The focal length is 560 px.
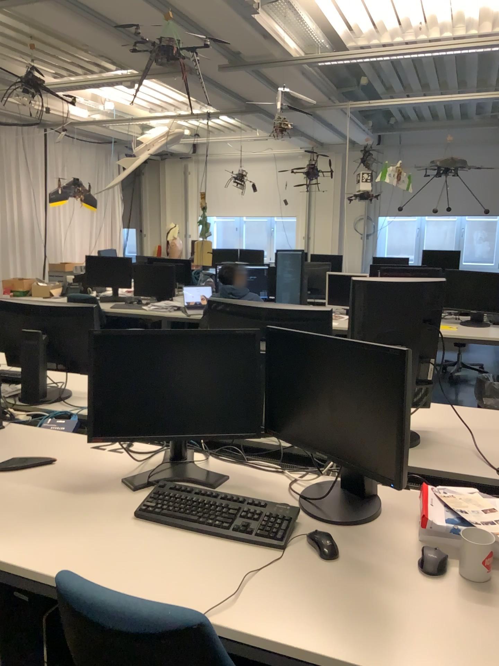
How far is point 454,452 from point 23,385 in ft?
6.73

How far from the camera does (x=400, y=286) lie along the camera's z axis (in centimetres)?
212

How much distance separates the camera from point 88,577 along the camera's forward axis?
132cm

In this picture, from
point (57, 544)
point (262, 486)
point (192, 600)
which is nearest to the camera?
point (192, 600)

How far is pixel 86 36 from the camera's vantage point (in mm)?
3656

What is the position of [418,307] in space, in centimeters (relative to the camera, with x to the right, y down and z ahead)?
(65, -7, 214)

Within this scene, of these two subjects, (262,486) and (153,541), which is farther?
(262,486)

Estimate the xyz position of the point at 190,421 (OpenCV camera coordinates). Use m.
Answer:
(-0.19, 0.31, 1.79)

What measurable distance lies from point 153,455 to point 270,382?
56 centimetres

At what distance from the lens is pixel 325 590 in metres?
1.28

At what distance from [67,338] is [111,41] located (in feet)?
7.46

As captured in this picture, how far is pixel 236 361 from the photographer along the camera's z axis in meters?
1.82

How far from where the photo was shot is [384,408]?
4.72 ft

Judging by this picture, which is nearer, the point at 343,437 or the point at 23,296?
the point at 343,437

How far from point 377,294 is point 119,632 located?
1.51 m

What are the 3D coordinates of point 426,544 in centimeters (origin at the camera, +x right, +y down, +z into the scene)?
(46, 56, 143)

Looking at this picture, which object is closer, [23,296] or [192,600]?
[192,600]

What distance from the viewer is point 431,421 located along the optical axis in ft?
7.90

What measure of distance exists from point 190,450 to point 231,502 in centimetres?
50

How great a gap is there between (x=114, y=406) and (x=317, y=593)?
86 centimetres

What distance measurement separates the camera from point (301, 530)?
153cm

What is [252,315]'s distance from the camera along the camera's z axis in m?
2.30

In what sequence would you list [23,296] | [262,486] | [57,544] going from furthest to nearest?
1. [23,296]
2. [262,486]
3. [57,544]
